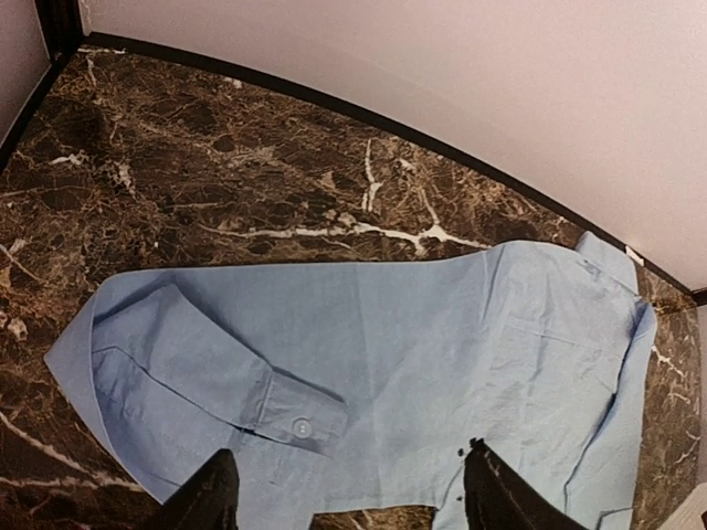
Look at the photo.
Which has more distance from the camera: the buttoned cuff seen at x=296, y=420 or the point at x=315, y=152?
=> The point at x=315, y=152, by depth.
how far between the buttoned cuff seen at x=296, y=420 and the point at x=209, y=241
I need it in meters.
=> Roughly 0.131 meters.
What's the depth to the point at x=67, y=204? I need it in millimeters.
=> 211 millimeters, roughly.
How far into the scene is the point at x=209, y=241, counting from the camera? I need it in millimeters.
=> Somewhere near 245 millimeters.
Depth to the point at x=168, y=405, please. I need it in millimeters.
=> 191 millimeters.
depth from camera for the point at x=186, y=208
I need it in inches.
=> I'd estimate 9.6 inches.
